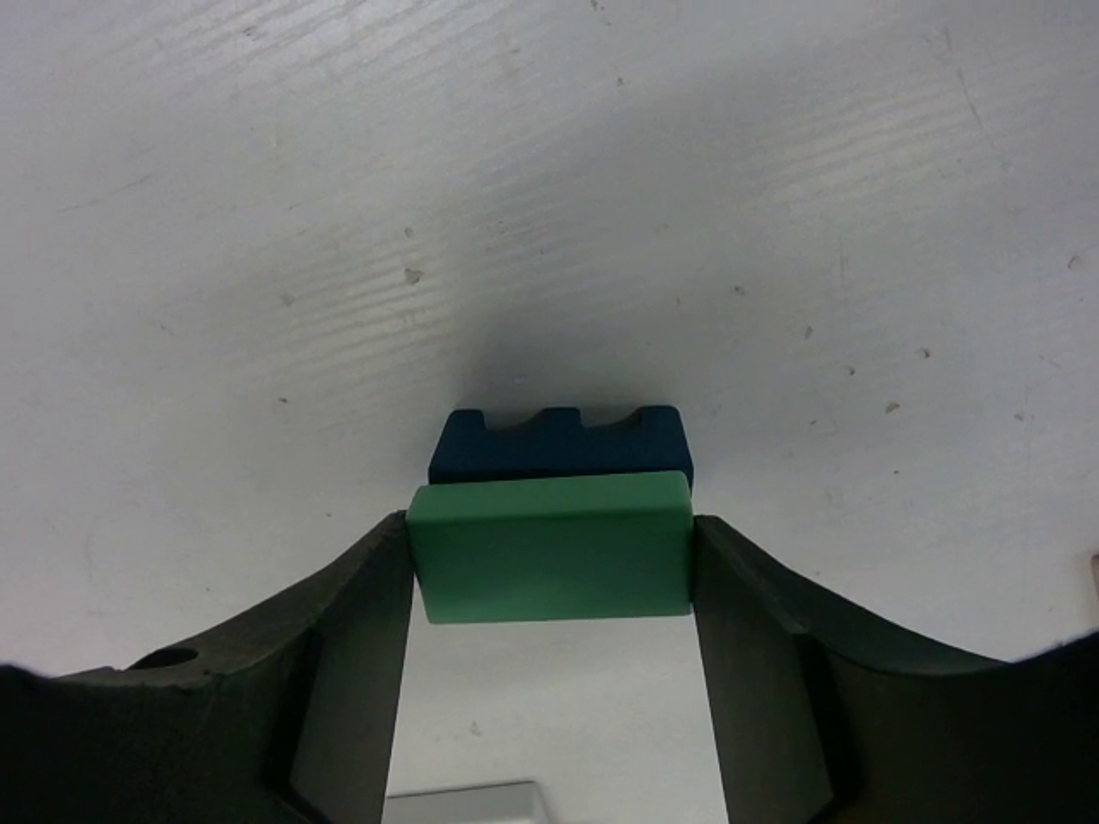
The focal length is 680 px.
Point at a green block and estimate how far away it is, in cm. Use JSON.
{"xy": [596, 545], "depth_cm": 13.6}
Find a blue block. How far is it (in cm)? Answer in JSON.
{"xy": [552, 445], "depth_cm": 15.6}
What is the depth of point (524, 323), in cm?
16.1
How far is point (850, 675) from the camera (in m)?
0.055
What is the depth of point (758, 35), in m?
0.132
